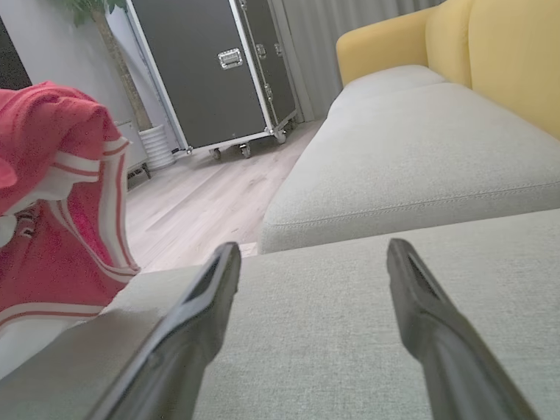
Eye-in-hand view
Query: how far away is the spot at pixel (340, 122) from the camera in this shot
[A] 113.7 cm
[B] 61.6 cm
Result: A
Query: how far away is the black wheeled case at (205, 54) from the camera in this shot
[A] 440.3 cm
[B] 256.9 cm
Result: B
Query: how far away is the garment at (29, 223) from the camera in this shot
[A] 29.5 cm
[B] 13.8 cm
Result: A
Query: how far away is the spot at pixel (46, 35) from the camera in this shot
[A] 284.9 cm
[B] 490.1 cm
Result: A
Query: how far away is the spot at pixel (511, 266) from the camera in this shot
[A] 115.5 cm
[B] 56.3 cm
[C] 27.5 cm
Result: C
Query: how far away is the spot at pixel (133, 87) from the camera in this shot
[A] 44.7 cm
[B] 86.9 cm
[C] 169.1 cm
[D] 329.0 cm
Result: D
